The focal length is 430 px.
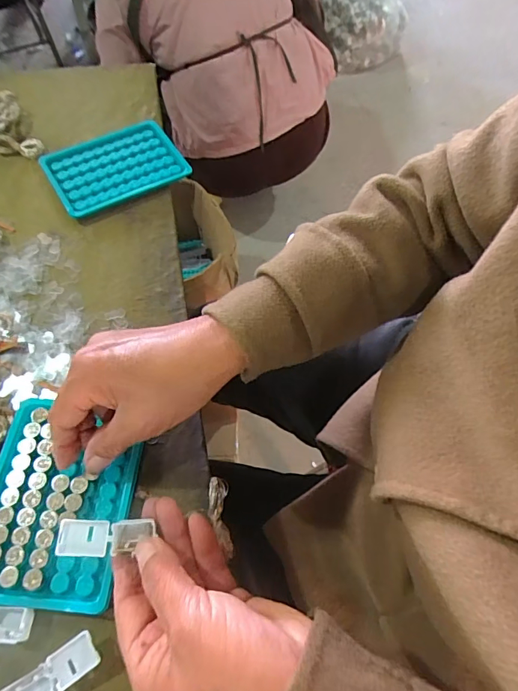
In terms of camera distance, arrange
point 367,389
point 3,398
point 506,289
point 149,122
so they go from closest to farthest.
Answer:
point 506,289, point 3,398, point 367,389, point 149,122

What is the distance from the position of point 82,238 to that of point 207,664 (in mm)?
352

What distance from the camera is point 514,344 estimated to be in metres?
0.190

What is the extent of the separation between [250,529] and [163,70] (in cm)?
100.7

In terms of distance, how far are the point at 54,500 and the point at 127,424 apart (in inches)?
3.39

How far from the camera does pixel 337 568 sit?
0.376 m

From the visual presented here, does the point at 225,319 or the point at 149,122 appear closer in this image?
the point at 225,319

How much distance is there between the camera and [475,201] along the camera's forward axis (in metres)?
0.255

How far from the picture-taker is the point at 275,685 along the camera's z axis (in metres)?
0.184

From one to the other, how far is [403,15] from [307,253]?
6.493ft

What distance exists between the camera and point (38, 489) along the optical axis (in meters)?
0.285

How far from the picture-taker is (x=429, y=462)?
22.4cm

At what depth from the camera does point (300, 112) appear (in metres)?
1.060

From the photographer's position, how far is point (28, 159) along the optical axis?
1.443 feet

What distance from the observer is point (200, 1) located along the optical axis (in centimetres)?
90.1

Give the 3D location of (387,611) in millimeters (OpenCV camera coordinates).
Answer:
(97, 200, 321)

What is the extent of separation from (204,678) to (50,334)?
27.0 centimetres

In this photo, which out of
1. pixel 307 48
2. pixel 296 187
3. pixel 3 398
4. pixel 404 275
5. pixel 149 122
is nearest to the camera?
pixel 404 275

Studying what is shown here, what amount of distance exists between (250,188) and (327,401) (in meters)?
0.892

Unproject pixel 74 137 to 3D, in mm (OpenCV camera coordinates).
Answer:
(-212, -239, 493)

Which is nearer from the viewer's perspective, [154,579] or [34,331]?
[154,579]

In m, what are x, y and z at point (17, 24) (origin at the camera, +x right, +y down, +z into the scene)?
(-0.900, -1.195, 1.592)

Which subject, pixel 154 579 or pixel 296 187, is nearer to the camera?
pixel 154 579
